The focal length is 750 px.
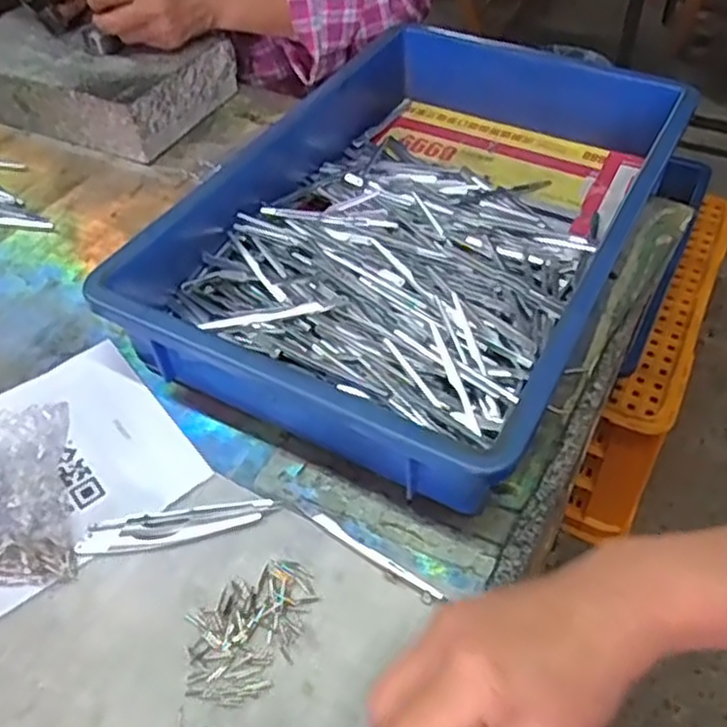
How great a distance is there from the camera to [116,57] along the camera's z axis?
0.681 metres

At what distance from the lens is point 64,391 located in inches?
19.46

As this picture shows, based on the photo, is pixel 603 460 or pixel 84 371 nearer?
pixel 84 371

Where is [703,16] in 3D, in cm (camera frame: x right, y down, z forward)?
(85.1, -87.0, 180.7)

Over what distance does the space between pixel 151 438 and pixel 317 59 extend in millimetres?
445

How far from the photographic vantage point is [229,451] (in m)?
0.472

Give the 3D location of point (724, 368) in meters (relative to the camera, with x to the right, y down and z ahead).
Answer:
(0.568, 0.008, 1.161)

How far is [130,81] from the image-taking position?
2.154ft

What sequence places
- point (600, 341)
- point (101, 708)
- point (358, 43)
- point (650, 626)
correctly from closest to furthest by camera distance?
point (650, 626) < point (101, 708) < point (600, 341) < point (358, 43)

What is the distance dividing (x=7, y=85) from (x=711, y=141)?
130.9 centimetres

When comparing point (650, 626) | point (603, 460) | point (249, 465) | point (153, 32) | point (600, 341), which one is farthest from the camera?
point (603, 460)

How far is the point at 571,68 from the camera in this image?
62.5cm

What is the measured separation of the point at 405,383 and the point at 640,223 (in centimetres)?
29.1

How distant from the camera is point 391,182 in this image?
60.8 centimetres

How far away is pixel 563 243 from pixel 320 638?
0.331 m

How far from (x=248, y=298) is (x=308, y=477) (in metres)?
0.140

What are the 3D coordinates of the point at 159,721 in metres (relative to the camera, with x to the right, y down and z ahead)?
(-0.097, 0.171, 0.371)

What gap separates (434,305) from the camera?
501 millimetres

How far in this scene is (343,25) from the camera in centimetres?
73.3

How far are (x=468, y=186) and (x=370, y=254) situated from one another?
132 mm

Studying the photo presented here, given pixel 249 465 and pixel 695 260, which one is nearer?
pixel 249 465

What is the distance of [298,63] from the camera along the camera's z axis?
77.1 centimetres

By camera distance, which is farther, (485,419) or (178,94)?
(178,94)
